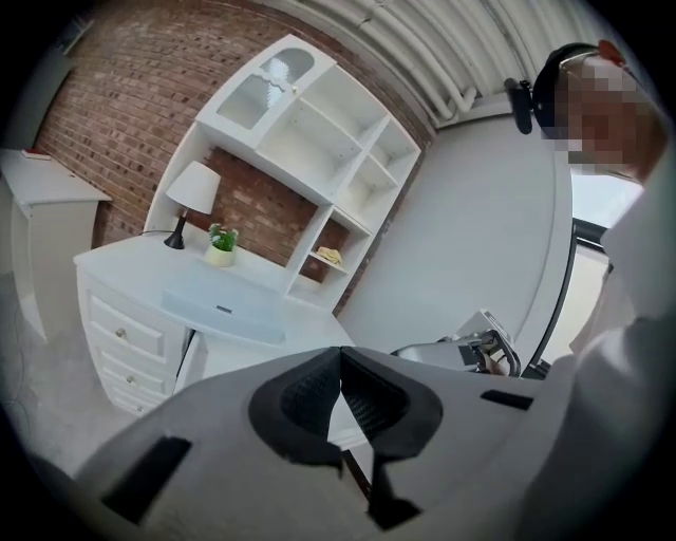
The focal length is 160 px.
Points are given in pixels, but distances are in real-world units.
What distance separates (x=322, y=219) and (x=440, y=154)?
1.312 m

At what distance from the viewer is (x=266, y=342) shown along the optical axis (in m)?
0.409

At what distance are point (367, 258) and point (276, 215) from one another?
77.2 cm

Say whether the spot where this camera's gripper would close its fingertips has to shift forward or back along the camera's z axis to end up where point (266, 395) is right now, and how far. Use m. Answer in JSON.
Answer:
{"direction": "back", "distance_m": 0.062}

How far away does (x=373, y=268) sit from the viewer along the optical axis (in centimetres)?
126.4

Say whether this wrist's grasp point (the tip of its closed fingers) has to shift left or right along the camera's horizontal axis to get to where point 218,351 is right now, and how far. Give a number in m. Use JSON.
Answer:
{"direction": "left", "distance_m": 0.367}

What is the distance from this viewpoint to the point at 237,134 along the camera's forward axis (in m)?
0.435

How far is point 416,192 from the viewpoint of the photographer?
1.184m

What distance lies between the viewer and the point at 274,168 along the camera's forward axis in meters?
0.610

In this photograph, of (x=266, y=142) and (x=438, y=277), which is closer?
(x=266, y=142)

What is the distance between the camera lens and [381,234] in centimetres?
128.9

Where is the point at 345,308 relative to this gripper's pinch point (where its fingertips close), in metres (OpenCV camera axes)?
(0.059, 0.274, 1.223)

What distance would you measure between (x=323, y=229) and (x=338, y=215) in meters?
0.262

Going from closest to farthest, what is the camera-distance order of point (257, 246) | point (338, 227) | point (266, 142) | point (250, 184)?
point (266, 142) → point (250, 184) → point (257, 246) → point (338, 227)

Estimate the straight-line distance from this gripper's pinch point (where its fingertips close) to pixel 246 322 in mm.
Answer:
446

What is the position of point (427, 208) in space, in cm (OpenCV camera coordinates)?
(66.2, -45.4, 105.4)

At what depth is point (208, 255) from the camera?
59.2 cm

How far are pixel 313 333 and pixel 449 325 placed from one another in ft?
2.195

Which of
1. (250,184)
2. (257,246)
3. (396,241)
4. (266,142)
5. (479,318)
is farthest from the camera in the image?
(396,241)

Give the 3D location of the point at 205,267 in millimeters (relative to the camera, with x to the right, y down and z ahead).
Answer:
(-545, -7, 546)

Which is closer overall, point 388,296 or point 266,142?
point 266,142

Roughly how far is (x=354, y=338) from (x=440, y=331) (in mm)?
622

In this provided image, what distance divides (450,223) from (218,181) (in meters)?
1.272

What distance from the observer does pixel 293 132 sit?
70.1cm

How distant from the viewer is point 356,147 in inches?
26.92

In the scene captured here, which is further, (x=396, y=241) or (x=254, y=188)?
(x=396, y=241)

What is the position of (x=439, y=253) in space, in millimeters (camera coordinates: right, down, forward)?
(621, -101, 875)
